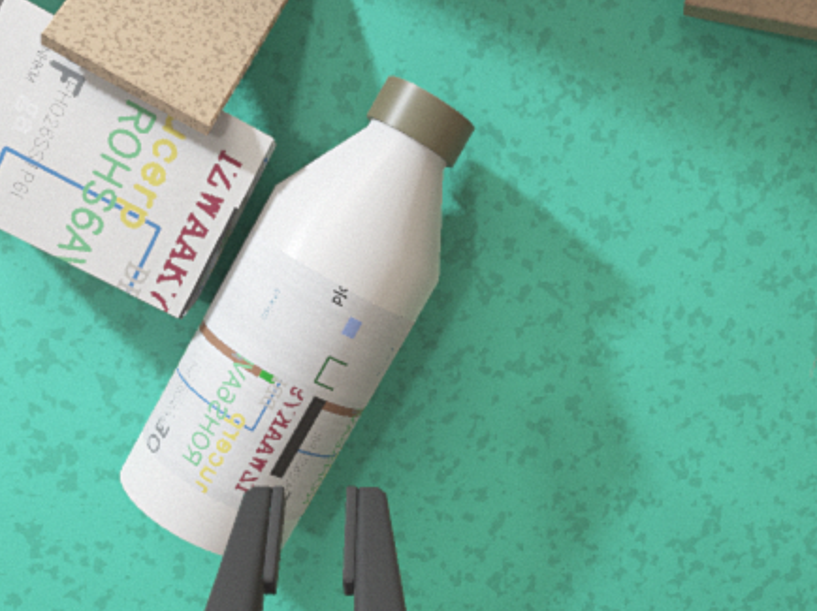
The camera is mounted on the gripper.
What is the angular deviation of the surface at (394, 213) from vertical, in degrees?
about 60 deg

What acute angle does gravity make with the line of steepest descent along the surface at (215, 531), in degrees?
about 82 deg

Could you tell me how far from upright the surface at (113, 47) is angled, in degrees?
about 54 deg

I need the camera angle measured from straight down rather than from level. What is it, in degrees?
about 11 deg

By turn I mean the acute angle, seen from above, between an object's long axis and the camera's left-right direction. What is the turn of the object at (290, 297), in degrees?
about 60 deg

